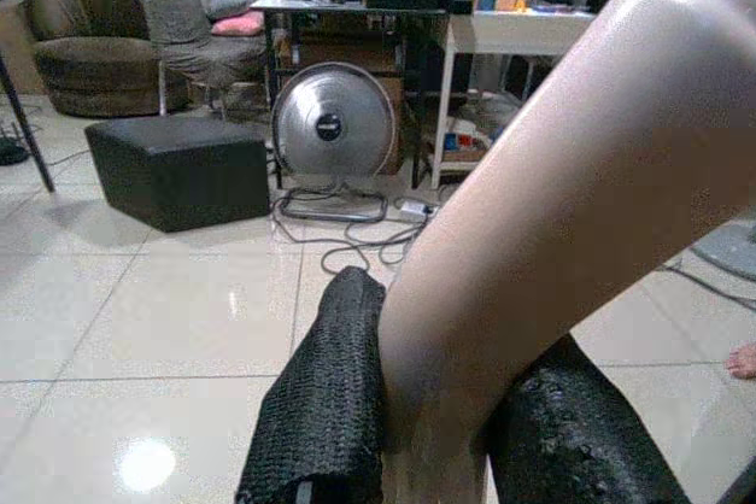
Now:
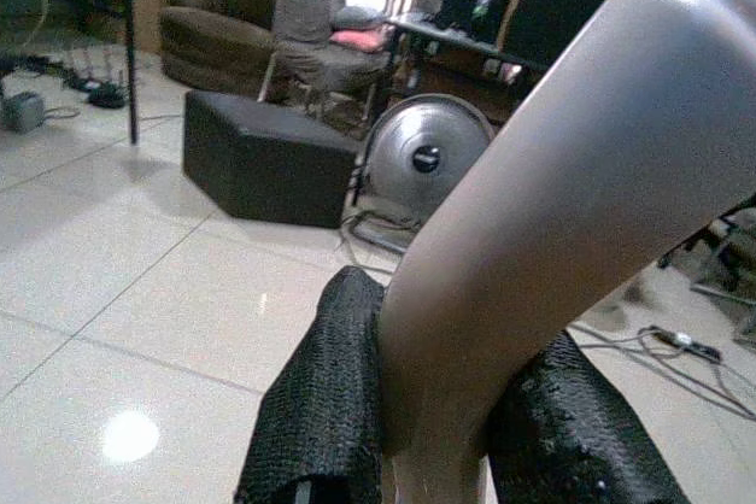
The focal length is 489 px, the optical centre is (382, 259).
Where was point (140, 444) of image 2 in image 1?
[147, 448]
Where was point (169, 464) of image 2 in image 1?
[177, 456]
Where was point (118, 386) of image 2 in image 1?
[112, 409]
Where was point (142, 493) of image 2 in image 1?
[161, 485]
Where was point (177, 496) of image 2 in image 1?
[192, 478]
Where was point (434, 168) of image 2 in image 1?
[339, 133]
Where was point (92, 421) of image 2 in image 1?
[98, 444]
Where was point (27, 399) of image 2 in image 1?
[33, 445]
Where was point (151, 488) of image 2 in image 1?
[167, 479]
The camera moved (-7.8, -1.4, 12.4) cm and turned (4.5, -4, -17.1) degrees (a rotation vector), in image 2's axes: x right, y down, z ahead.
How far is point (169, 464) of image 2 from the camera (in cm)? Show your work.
Same point in image 1: (177, 456)
Lens distortion: small
Corrected for the turn = (177, 456) rotated by (-4.5, 4, 17.1) degrees = (156, 430)
Parallax in y = 430 - 464 = -34 px
Pixels from centre = 430 - 259 = 171 px
Depth = (focal length * move down - pixels from centre * move ahead) / parallax = (489 * (-1.4) - 171 * 12.4) / (-34) = (-684.6 - 2120.4) / (-34) = -2805 / (-34) = 82.5 cm
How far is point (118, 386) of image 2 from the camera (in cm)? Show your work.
Same point in image 1: (112, 409)
Lens distortion: small
Corrected for the turn = (112, 409) rotated by (-4.5, 4, 17.1) degrees = (113, 364)
Parallax in y = 364 - 386 = -22 px
Pixels from centre = 364 - 259 = 105 px
Depth = (focal length * move down - pixels from centre * move ahead) / parallax = (489 * (-1.4) - 105 * 12.4) / (-22) = (-684.6 - 1302) / (-22) = -1986.6 / (-22) = 90.3 cm
